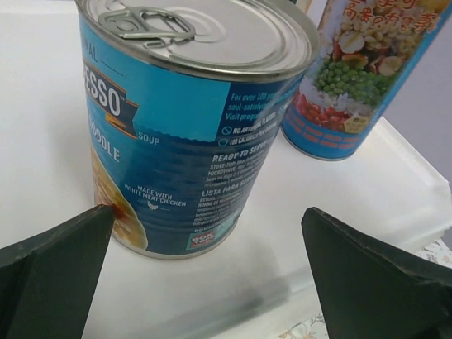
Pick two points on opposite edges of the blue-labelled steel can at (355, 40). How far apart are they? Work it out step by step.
Physical size ~ 6.0 cm
Edge pixels: (322, 18), (408, 76)
Size in the image = sqrt((408 - 322)**2 + (76 - 18)**2) = 104 px
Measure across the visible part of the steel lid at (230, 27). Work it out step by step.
Physical size ~ 8.3 cm
Edge pixels: (79, 7), (317, 39)
Size in the image = sqrt((317 - 79)**2 + (39 - 7)**2) = 240 px
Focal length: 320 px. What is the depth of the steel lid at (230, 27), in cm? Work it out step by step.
Distance = focal length * physical size / size in the image = 320 * 8.3 / 240 = 11.1 cm
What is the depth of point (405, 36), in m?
0.166
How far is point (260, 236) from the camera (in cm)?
18.2
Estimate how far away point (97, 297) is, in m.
0.142
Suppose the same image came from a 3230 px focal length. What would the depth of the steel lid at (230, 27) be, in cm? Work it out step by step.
Distance = focal length * physical size / size in the image = 3230 * 8.3 / 240 = 111.7 cm
